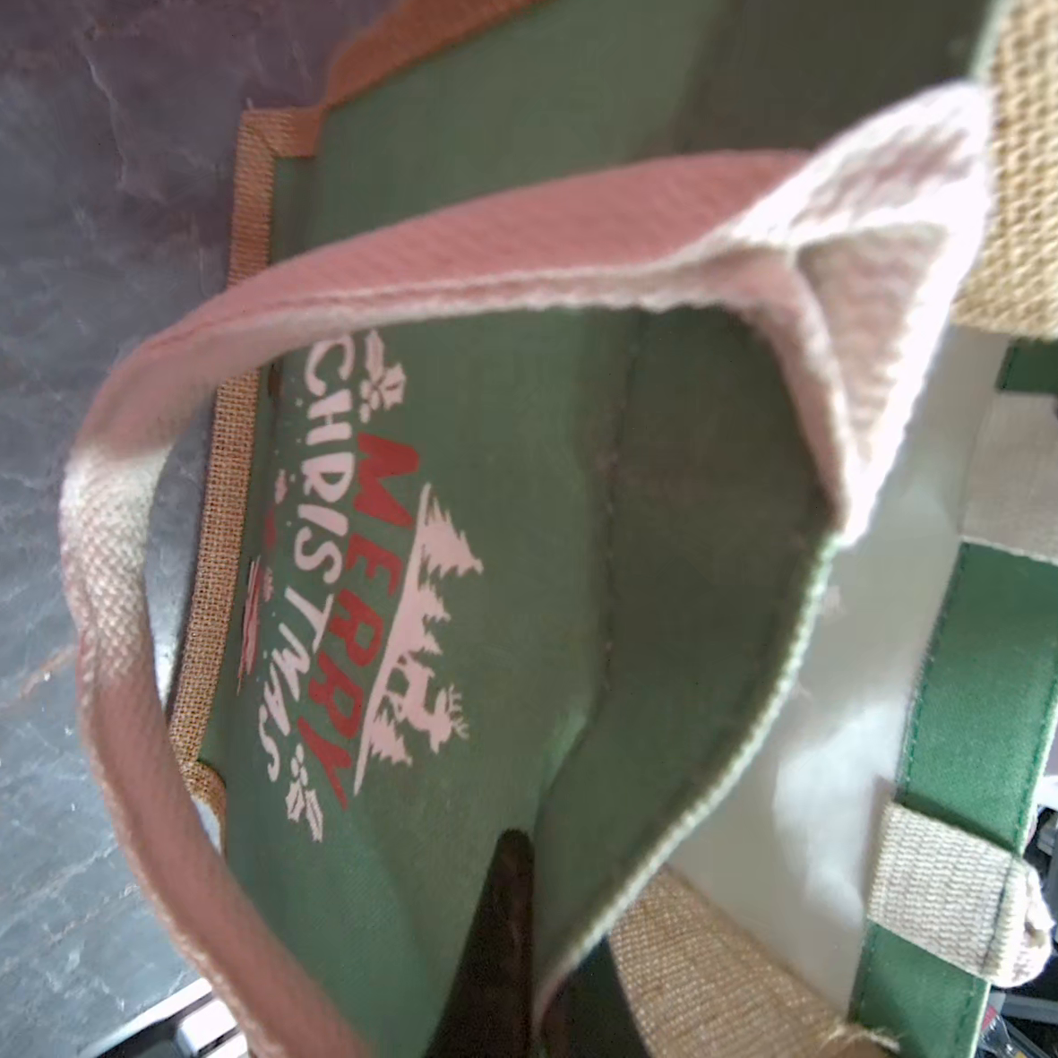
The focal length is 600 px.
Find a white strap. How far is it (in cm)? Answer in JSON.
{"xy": [956, 895], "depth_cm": 19.3}
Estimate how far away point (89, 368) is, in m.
0.224
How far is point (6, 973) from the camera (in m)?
0.259
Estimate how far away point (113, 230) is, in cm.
21.8
